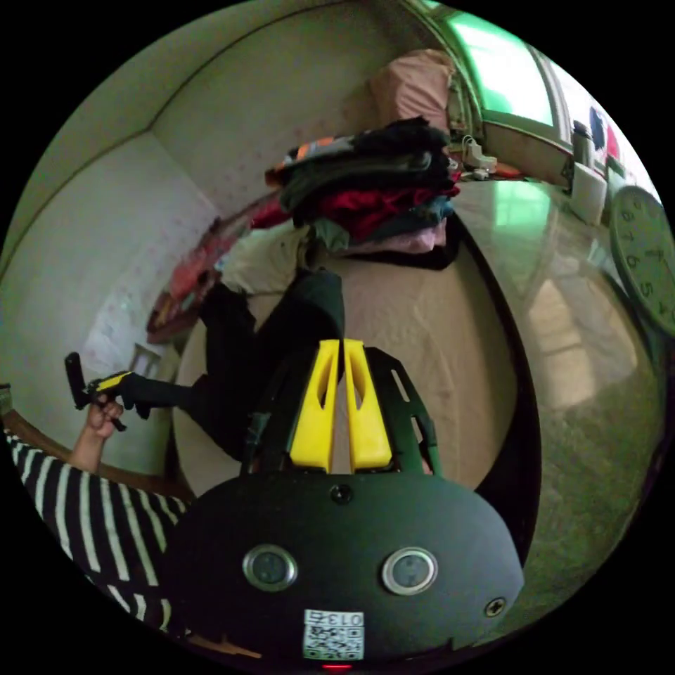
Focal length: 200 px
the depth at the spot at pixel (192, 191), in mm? 1790 mm
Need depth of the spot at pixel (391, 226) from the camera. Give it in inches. 15.4 in
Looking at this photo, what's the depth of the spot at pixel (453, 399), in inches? 10.9 in
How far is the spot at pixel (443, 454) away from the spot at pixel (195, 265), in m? 2.000 m
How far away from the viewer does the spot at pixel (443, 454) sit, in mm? 246 mm
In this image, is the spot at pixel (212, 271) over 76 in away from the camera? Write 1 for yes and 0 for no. 0
